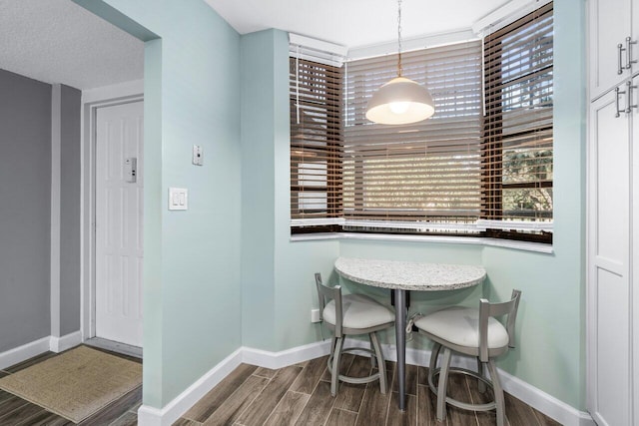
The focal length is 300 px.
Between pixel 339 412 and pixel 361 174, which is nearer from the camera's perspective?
pixel 339 412

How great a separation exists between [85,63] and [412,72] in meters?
2.52

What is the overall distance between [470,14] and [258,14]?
1449 millimetres

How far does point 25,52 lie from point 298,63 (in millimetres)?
1913

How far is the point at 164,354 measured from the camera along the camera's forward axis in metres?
1.68

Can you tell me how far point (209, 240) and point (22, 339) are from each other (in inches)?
78.4

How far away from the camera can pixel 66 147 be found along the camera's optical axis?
270cm

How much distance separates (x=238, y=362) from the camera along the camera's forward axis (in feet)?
7.56

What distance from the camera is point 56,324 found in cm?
267

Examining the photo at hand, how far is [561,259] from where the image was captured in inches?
67.4

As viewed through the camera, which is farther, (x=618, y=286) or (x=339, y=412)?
(x=339, y=412)

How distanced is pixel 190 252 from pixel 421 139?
6.11 ft

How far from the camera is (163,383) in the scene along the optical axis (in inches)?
66.0

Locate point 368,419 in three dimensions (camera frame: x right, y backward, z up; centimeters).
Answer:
(28, -173, -118)

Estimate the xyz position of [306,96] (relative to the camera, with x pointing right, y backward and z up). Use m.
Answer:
(-0.11, -2.42, 0.93)

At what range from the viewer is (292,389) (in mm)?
2012

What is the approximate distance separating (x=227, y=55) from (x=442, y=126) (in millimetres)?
1683

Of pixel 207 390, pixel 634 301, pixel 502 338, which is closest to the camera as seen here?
pixel 634 301

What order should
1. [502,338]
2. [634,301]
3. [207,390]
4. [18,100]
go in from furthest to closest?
[18,100], [207,390], [502,338], [634,301]

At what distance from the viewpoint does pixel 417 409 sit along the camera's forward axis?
1.81 m

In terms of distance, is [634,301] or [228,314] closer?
[634,301]

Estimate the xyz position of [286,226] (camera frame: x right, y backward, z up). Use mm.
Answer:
(-254, -2303, -106)

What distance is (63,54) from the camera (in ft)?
7.13
